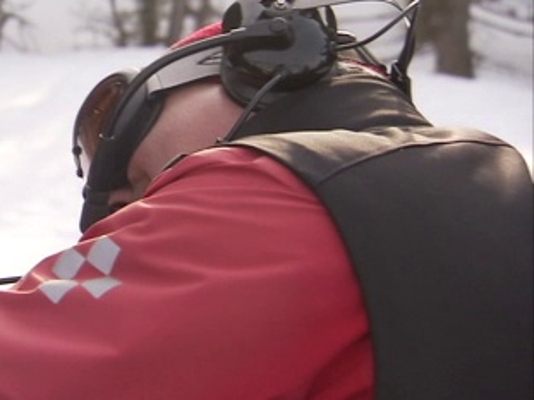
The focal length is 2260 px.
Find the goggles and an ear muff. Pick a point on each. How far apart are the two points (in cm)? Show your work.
Goggles: pixel (127, 115), depth ≈ 190.9 cm
Ear muff: pixel (277, 54), depth ≈ 182.3 cm
Difference across the image ≈ 12.5 cm
Depth difference = 190.9 − 182.3 = 8.6 cm
Distance = √(difference across the image² + depth difference²) = √(12.5² + 8.6²) = 15.2 cm
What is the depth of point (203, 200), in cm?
167.4
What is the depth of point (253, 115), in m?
1.82
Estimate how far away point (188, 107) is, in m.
1.90
